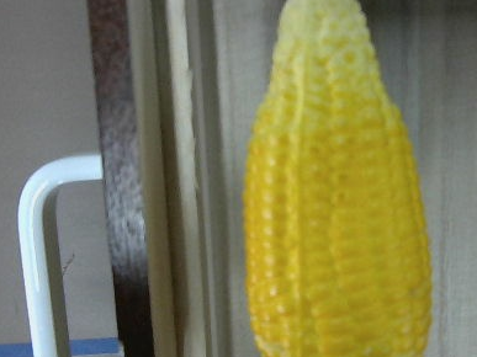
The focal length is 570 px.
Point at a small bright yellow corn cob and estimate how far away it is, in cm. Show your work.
Position in the image: (337, 257)
Edge pixels: (245, 228), (422, 223)
Apparent size = √((422 - 245)² + (228 - 223)²) = 177 px
Real size ≈ 4.2 cm
Depth = focal length × real size / apparent size = 570 × 4.2 / 177 = 13.5 cm
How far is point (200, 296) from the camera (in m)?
0.185
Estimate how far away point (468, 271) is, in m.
0.222
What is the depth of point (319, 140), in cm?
12.6
